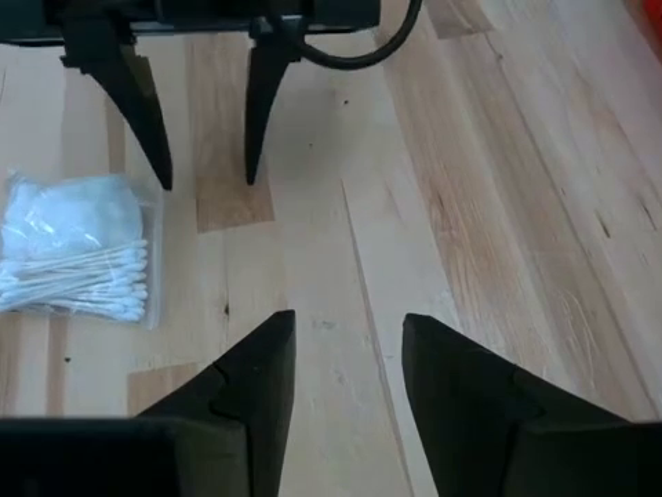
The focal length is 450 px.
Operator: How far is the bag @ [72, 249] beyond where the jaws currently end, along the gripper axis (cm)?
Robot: Around 12.8 cm
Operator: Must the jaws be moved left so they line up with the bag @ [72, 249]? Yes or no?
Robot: Yes
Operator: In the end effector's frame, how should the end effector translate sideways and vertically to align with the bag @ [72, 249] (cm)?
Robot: Left by 13.6 cm and down by 2.7 cm
